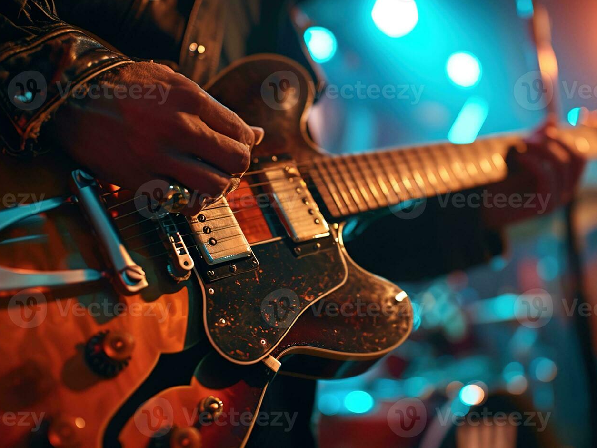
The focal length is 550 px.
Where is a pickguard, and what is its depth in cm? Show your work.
Location: (267, 299)
Endpoints: (210, 339), (340, 248)
Span in pixels = √((340 - 210)² + (339 - 248)²) = 159 px
Physical span ≈ 11.9 cm
Distance from the camera = focal length · physical span / span in pixels = 550 · 11.9 / 159 = 41.2 cm
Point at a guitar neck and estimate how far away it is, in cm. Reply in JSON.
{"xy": [426, 170], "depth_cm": 61.7}
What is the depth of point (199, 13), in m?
0.542
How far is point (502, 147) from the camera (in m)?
0.728
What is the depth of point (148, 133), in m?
0.358
